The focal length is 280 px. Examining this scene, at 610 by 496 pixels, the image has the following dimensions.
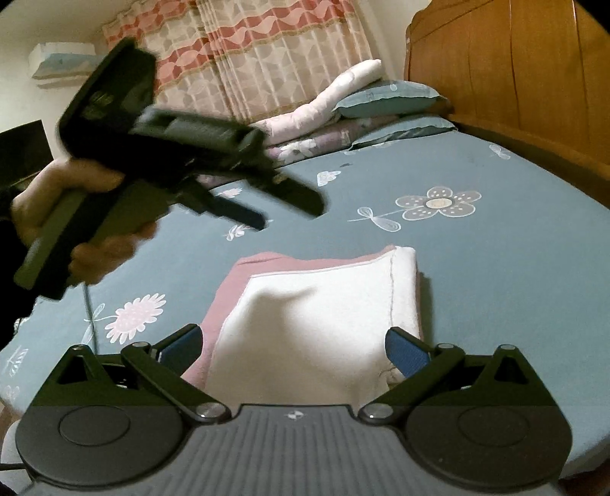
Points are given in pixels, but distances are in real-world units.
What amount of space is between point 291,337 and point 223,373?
0.070 metres

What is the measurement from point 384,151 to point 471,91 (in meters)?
0.394

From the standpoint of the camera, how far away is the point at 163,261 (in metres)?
0.645

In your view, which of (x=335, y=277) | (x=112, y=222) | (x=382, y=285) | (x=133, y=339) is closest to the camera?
(x=112, y=222)

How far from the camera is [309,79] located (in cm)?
213.0

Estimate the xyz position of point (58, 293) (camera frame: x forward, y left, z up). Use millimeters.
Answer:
(154, 175, -24)

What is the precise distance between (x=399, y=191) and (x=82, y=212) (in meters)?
0.559

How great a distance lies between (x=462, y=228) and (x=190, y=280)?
1.570 feet

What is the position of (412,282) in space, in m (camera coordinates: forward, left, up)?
(0.248, -0.108, -0.019)

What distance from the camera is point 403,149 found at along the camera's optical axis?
81.9cm

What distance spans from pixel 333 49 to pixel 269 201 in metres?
2.106

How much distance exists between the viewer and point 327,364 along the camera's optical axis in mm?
219

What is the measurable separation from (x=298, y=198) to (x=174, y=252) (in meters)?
0.606

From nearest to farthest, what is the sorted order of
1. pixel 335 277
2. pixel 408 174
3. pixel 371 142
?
pixel 335 277
pixel 408 174
pixel 371 142

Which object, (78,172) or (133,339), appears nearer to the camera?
(78,172)

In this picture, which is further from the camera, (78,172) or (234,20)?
(234,20)

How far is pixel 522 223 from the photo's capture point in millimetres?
322

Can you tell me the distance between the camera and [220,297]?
37.4 cm

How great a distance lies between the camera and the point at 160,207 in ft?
0.530

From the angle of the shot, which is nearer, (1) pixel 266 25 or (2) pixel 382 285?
(2) pixel 382 285

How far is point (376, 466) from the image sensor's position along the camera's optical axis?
37 millimetres

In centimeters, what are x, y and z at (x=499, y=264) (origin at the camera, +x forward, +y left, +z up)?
(28.1, -24.7, -0.3)

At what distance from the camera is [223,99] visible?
7.459ft
